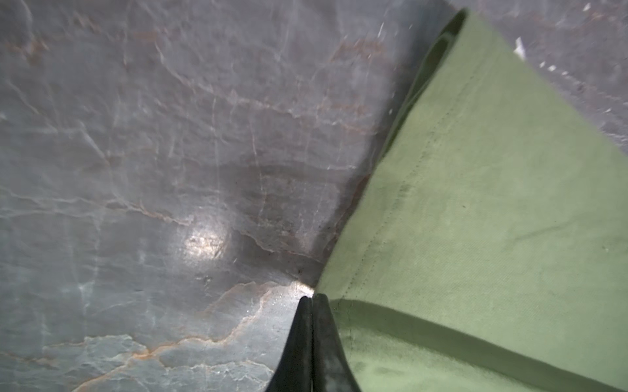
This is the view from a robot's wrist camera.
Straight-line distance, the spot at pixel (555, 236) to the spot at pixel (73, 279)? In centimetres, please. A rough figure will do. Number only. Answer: 24
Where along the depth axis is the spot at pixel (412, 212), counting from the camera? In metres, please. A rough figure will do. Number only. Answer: 0.11
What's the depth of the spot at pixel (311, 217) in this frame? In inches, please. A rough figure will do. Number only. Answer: 4
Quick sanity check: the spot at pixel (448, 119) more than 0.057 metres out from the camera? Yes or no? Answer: Yes
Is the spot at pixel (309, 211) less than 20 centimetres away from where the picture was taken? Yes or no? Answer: Yes
